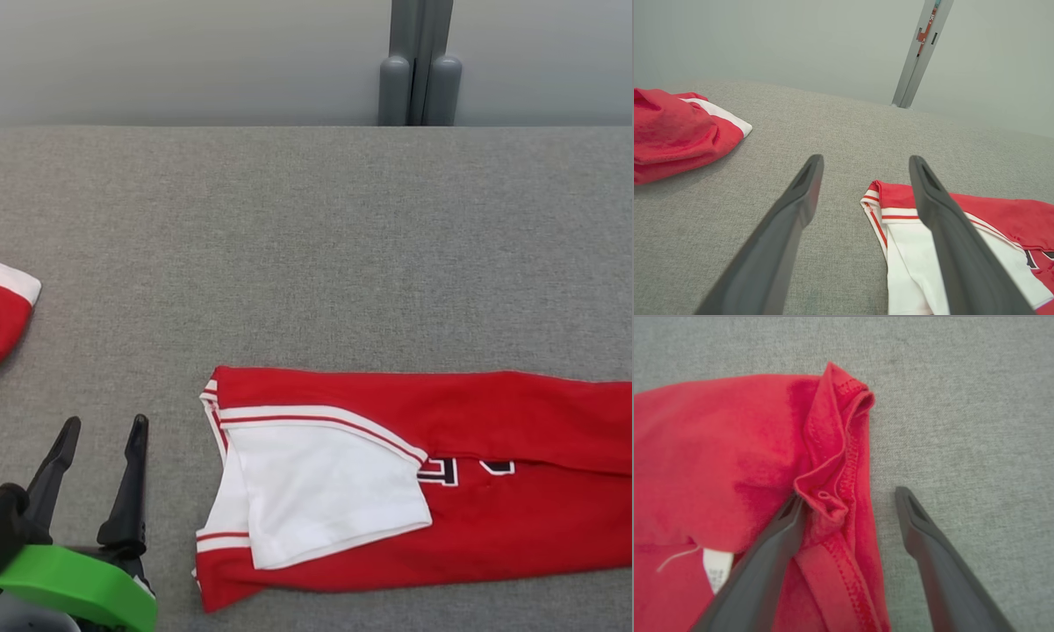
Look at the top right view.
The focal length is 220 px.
distance from camera to the spot at pixel [821, 75] = 0.72 meters
the garment at [1039, 222] depth (from camera) = 0.26 meters
the garment at [1039, 222]–the spot at pixel [836, 183] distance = 0.27 meters
the spot at pixel [845, 49] z-depth = 0.66 meters
